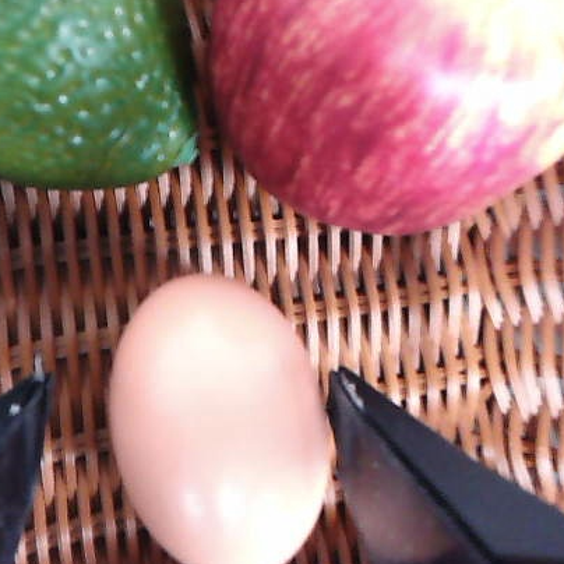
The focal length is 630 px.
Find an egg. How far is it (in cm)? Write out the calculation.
Position in the image: (214, 394)
Edge pixels: (109, 423), (327, 423)
Apparent size = 327 - 109 = 218 px
Actual size ≈ 4.2 cm
Depth = focal length * actual size / apparent size = 630 * 4.2 / 218 = 12.1 cm
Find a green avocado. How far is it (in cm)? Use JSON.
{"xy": [13, 24], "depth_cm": 10.0}
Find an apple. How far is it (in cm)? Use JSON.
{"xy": [412, 55], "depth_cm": 8.5}
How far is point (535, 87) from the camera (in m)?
0.087
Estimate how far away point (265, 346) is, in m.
0.119
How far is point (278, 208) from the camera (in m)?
0.159
